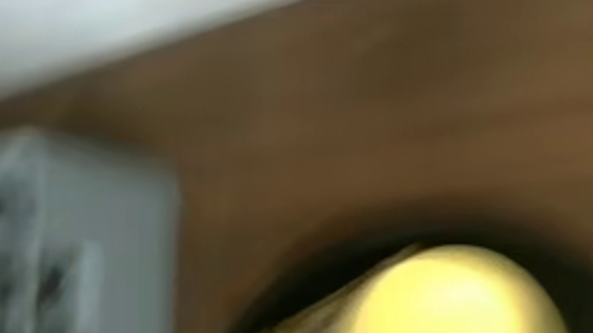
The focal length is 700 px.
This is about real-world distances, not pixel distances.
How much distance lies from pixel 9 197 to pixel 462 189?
29.9cm

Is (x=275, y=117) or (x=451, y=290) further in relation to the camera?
(x=275, y=117)

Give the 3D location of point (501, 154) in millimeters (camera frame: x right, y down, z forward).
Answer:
(113, -7, 379)

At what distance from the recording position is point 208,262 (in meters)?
0.51

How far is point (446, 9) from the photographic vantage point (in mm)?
422

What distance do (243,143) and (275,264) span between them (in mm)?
93

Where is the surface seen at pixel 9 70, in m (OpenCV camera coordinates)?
(-0.251, -0.083, 0.712)

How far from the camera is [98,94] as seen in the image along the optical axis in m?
0.63

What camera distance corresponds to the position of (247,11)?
535 millimetres

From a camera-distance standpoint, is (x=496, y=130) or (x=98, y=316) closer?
(x=496, y=130)

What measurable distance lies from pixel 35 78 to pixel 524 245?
498mm

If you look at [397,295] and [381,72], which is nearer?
[397,295]

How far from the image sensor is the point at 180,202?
21.31 inches

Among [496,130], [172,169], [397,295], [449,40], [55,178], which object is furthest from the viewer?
[172,169]

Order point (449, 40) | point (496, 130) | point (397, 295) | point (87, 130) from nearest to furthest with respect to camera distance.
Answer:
1. point (397, 295)
2. point (496, 130)
3. point (449, 40)
4. point (87, 130)

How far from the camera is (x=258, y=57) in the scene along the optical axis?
1.700ft

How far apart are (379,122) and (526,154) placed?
102mm

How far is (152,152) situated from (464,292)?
0.30 meters

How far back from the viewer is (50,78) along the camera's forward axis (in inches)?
26.86

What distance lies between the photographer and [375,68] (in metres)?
0.45

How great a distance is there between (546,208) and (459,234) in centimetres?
5.2

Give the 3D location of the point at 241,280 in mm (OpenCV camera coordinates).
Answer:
(-35, 77, 487)

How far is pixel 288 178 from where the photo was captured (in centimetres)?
47.7
